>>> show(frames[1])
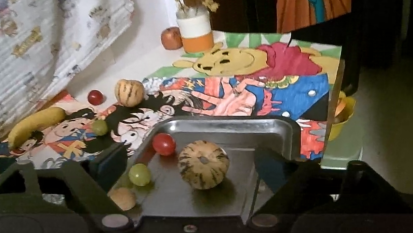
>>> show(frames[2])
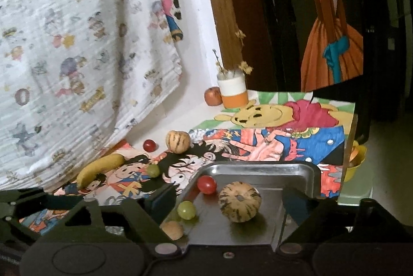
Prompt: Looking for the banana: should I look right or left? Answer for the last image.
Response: Left.

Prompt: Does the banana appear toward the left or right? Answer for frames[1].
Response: Left.

